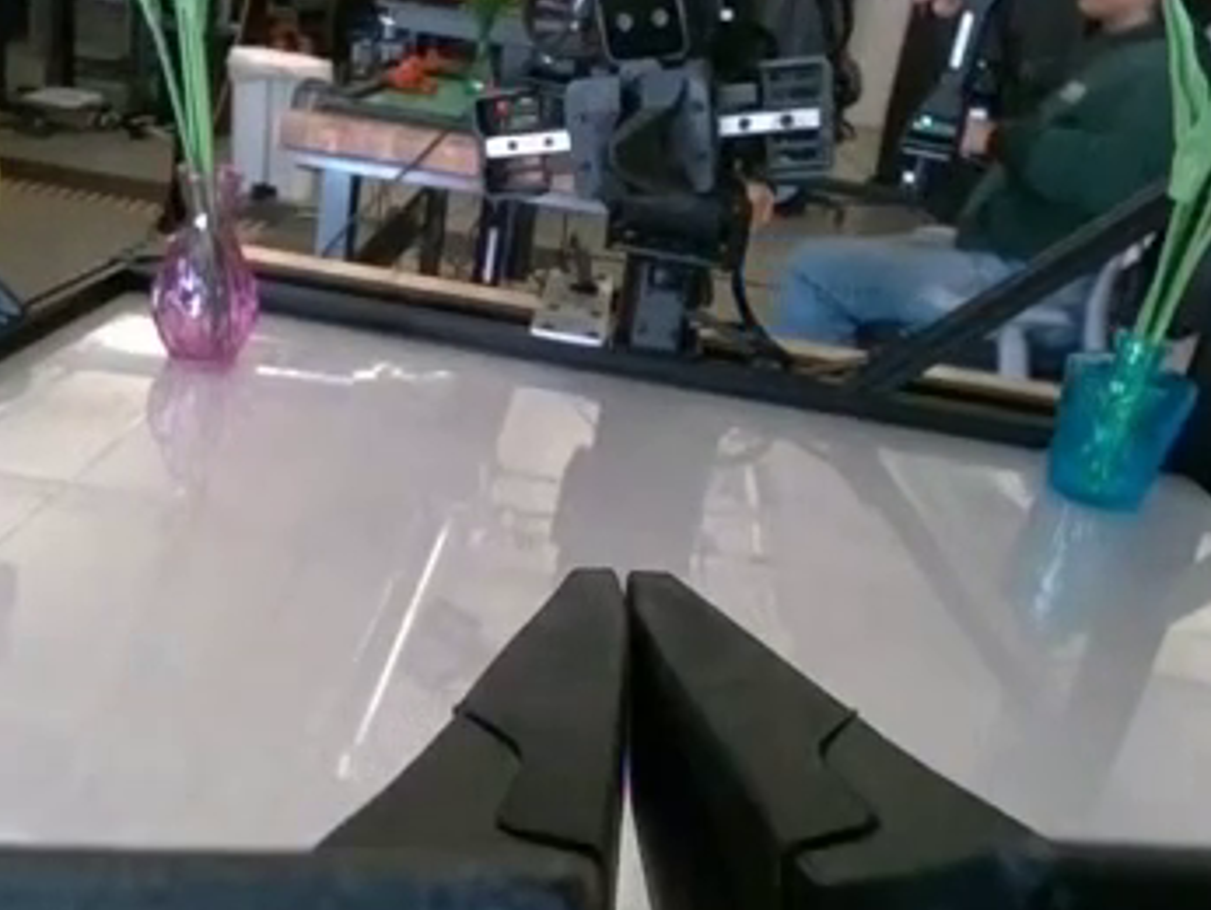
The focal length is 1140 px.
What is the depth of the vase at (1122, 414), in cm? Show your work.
True size ≈ 9.7 cm
Edges: (1096, 505), (1144, 340)
Size in the image = √((1144 − 1096)² + (505 − 340)²) = 172 px
Depth = focal length × true size ÷ size in the image = 1140 × 9.7 ÷ 172 = 64.3 cm
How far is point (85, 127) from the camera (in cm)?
544.2
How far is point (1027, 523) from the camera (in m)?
0.618
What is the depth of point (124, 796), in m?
0.329
